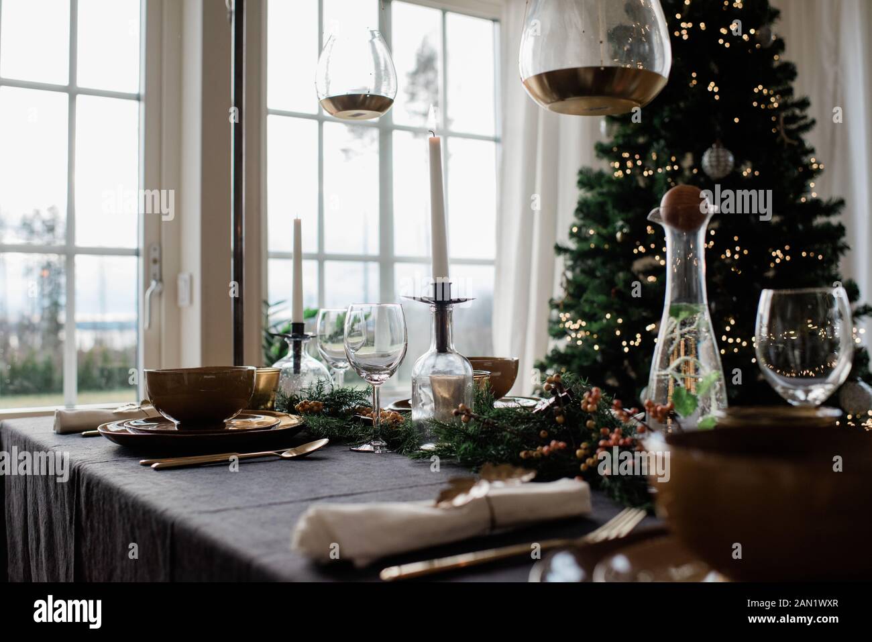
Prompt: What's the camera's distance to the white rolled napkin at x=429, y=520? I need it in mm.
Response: Looks like 923 millimetres.

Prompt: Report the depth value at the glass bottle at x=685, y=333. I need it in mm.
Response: The depth is 1289 millimetres.

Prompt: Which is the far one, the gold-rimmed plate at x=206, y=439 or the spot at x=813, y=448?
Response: It would be the gold-rimmed plate at x=206, y=439.

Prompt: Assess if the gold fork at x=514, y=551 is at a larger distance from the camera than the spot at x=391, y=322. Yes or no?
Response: No

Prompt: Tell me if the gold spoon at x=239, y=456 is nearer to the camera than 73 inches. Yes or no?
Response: Yes

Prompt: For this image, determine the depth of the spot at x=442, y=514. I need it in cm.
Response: Around 93.2 centimetres.

